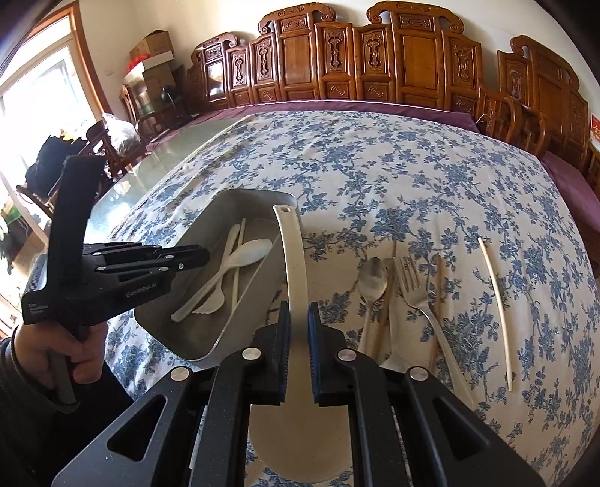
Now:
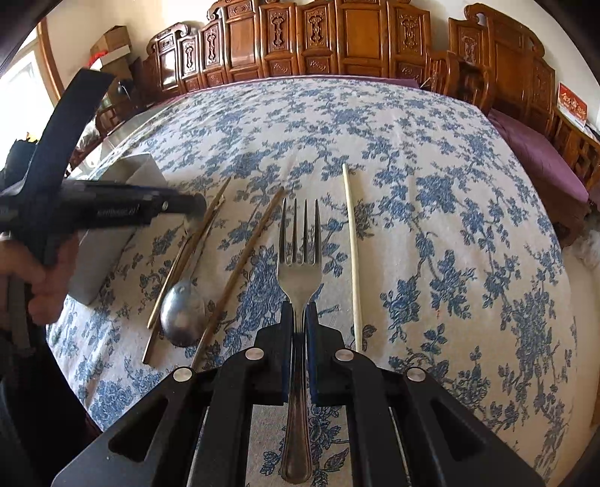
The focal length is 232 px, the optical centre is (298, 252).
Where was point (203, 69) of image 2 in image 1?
[255, 84]
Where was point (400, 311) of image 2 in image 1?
[526, 361]
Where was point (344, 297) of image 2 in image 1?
[501, 355]
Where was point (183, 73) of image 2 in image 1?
[232, 85]
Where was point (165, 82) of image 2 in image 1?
[212, 93]
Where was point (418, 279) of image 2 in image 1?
[533, 337]
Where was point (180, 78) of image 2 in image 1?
[229, 90]
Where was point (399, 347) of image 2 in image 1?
[526, 384]
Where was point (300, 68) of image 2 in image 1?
[358, 93]
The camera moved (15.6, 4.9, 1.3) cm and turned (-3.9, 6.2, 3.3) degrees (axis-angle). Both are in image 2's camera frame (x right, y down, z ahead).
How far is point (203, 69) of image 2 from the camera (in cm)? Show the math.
Same point in image 1: (255, 84)
Lens distortion: too large to triangulate
Depth ≈ 110.4 cm
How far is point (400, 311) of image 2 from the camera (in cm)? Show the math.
Same point in image 1: (526, 361)
Lens distortion: too large to triangulate
Depth ≈ 14.6 cm
